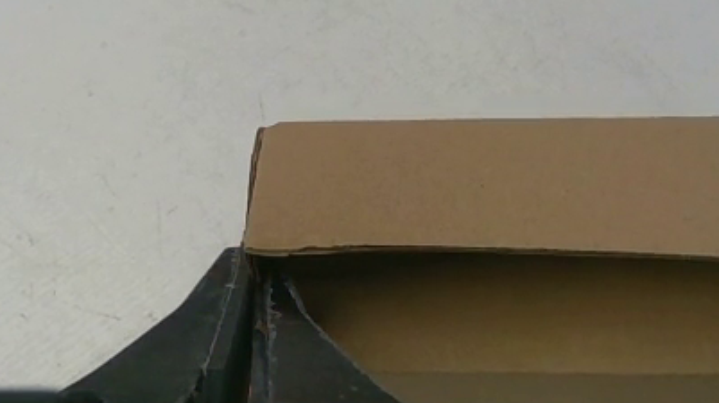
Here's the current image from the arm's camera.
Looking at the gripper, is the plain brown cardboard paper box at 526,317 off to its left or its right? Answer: right
